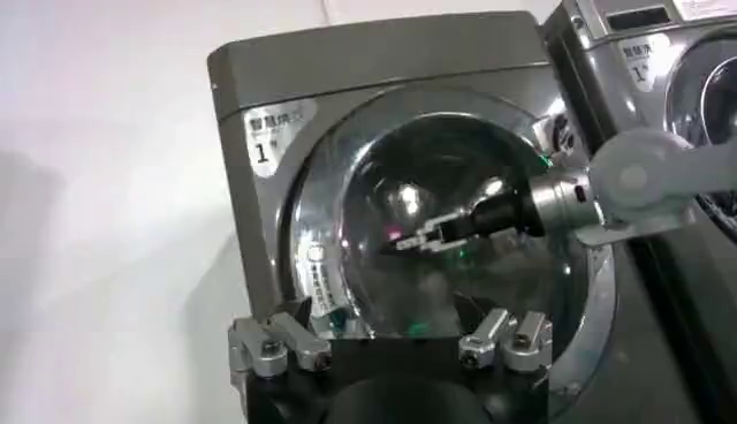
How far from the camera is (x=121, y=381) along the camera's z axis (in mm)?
1116

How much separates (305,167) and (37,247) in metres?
1.112

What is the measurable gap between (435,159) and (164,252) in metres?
1.015

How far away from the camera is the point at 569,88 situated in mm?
831

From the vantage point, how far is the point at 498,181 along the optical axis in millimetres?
623

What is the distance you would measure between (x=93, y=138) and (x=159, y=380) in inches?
33.16

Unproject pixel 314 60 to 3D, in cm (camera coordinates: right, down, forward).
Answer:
(-9.5, -27.3, 66.2)

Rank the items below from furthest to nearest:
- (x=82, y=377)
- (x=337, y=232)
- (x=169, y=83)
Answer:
(x=169, y=83), (x=82, y=377), (x=337, y=232)

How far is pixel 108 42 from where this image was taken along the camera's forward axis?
1408 mm

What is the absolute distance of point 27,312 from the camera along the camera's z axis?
1126mm

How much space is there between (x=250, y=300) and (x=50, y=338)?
961 millimetres

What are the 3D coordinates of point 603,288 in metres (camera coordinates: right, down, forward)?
(0.358, 0.109, 0.576)

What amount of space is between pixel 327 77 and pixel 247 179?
22.5 centimetres

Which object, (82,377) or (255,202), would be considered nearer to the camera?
(255,202)

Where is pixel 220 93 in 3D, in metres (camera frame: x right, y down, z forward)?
(-0.252, -0.208, 0.642)

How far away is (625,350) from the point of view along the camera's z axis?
2.173 ft

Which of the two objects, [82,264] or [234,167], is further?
[82,264]

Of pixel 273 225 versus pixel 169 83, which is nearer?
pixel 273 225

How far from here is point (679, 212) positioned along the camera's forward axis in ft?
1.211

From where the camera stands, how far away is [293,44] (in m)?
0.665

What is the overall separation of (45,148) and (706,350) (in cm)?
184.8

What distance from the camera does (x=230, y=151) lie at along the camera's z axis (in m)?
0.621

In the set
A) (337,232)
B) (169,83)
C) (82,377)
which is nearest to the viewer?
(337,232)
